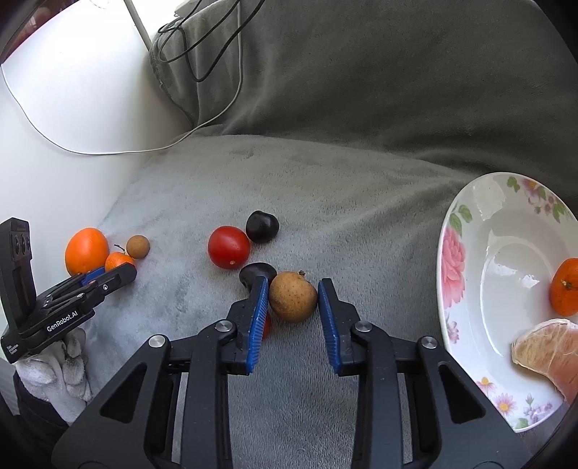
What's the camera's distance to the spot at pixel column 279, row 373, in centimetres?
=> About 11.2 centimetres from the camera.
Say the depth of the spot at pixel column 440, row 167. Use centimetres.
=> Somewhere near 16.3 centimetres.
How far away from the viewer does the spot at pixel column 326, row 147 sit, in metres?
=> Depth: 0.214 metres.
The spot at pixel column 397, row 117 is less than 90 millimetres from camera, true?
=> nope
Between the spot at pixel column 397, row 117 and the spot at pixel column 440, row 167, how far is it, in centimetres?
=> About 6.7 centimetres apart.
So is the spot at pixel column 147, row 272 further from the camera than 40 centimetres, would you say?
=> nope
